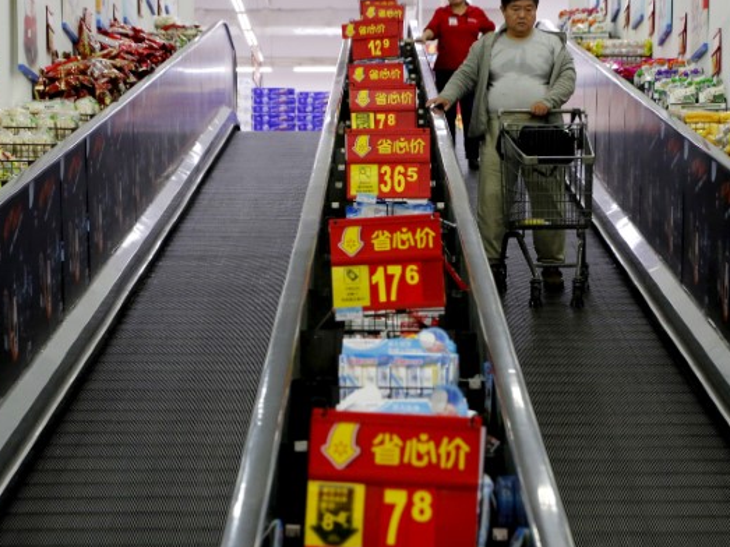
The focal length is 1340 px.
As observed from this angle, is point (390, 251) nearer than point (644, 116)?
Yes

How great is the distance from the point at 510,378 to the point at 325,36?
29.7 meters

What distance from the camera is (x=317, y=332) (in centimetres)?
455

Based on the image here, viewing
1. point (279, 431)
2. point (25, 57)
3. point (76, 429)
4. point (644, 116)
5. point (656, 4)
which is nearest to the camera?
point (279, 431)

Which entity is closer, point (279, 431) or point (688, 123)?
point (279, 431)

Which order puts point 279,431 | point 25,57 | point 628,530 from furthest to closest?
1. point 25,57
2. point 628,530
3. point 279,431

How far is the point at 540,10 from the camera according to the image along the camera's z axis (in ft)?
92.8

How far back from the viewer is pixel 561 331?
6.49 metres

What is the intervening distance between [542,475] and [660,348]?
11.4ft

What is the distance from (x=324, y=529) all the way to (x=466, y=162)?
8614 mm

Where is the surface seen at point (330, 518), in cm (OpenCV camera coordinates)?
(-7, 50, 272)

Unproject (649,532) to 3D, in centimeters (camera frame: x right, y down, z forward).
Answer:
(95, 87, 446)

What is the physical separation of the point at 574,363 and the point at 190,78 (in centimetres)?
655

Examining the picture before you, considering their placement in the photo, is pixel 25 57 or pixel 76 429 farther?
pixel 25 57

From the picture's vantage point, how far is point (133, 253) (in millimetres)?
7830

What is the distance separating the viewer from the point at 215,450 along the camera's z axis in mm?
5134

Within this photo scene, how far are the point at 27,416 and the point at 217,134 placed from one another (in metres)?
7.34

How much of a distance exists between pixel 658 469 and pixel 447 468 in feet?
8.01

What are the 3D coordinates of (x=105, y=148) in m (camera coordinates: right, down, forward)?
(-1.48, -0.72, 7.75)

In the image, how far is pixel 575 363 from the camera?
602 centimetres

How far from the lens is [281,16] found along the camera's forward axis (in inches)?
1191

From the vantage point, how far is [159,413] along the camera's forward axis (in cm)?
550

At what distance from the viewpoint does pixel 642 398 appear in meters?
5.64
